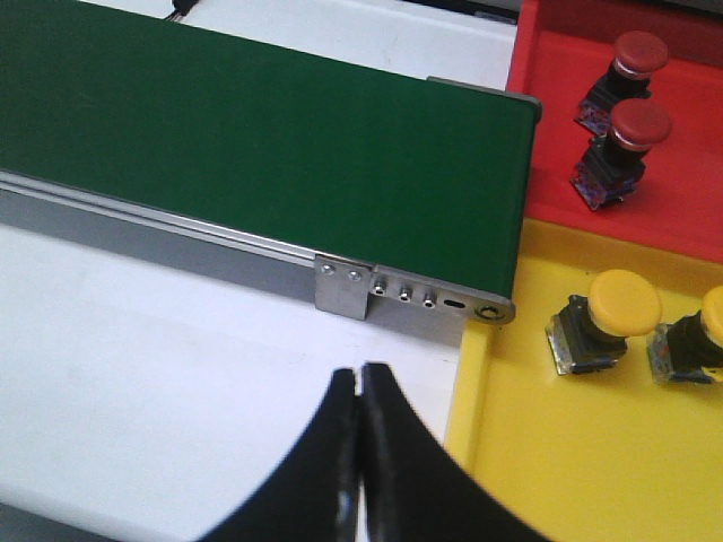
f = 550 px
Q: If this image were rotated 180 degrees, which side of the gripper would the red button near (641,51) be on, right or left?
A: left
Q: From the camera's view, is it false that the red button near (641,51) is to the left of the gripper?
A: yes
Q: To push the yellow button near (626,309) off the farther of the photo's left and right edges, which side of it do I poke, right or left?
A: right
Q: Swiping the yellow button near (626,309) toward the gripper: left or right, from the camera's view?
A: left
